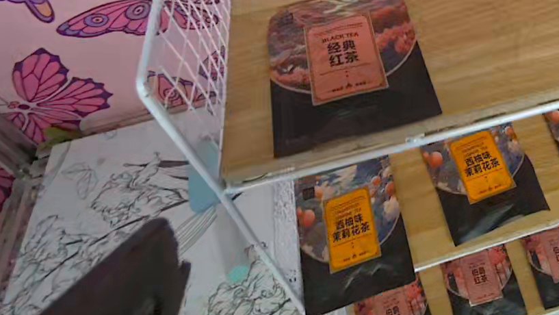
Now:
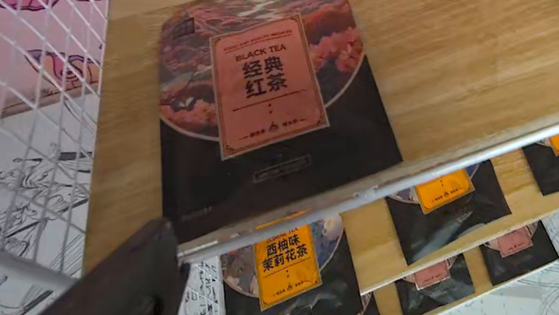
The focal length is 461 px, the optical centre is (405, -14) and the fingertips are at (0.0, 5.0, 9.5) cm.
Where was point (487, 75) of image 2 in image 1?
[511, 58]
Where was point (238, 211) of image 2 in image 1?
[324, 140]
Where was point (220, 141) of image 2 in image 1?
[312, 93]
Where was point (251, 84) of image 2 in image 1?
[333, 57]
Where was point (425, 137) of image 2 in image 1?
[460, 98]
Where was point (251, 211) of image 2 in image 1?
[332, 140]
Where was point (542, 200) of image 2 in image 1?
out of view
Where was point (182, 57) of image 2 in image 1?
[284, 39]
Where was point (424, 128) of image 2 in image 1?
[460, 92]
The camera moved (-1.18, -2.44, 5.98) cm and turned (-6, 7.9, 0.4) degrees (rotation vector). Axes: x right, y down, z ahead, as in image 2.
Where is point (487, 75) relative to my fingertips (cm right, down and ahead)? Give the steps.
Same point in image 1: (511, 58)
Lens distortion: small
With the camera's turn undone = (511, 58) rotated by (6, -7.9, -0.4) degrees = (445, 8)
Parallax in y = 8 - 75 = -67 px
Pixels from centre = 8 - (-14) = 22 px
Depth = (focal length × move down - pixels from centre × move ahead) / parallax = (461 × (-2.44) - 22 × 5.98) / (-67) = (-1124.84 - 131.56) / (-67) = -1256.4 / (-67) = 18.8 cm
Right of the camera ≈ 3.3 cm
Down from the camera ≈ 3.4 cm
From the fingertips = (right, down, depth) - fingertips = (3.3, 3.4, 18.8) - (0.0, 5.0, 9.5) = (3.3, -1.6, 9.3) cm
Between the fingers? no
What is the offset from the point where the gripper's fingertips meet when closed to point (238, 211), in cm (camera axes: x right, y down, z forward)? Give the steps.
Same point in image 1: (324, 140)
Lens distortion: small
With the camera's turn undone = (324, 140) rotated by (6, -7.9, -0.4) degrees = (261, 93)
Parallax in y = 93 - 211 = -118 px
Pixels from centre = 93 - (-14) = 107 px
Depth = (focal length × move down - pixels from centre × move ahead) / parallax = (461 × (-2.44) - 107 × 5.98) / (-118) = (-1124.84 - 639.86) / (-118) = -1764.7 / (-118) = 15.0 cm
Right of the camera ≈ -5.4 cm
Down from the camera ≈ 6.8 cm
From the fingertips = (right, down, depth) - fingertips = (-5.4, 6.8, 15.0) - (0.0, 5.0, 9.5) = (-5.4, 1.8, 5.5) cm
Between the fingers? no
